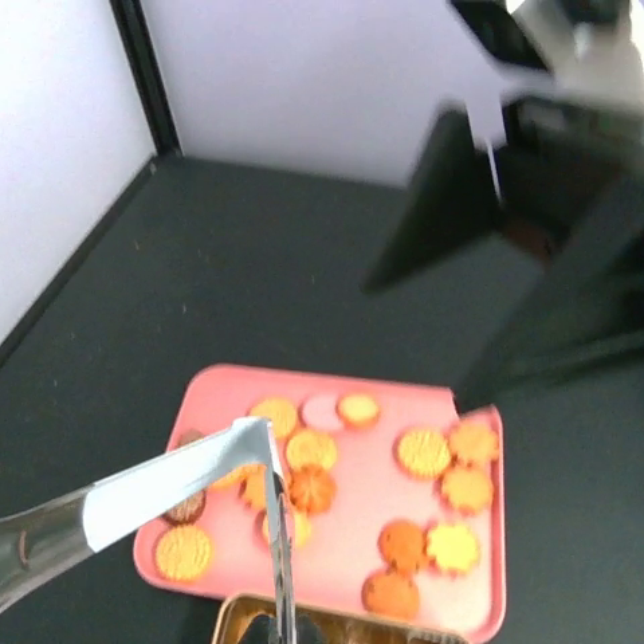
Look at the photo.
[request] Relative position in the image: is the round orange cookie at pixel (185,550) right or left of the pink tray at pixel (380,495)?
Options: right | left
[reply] left
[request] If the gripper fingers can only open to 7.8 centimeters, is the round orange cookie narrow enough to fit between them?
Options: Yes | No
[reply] Yes
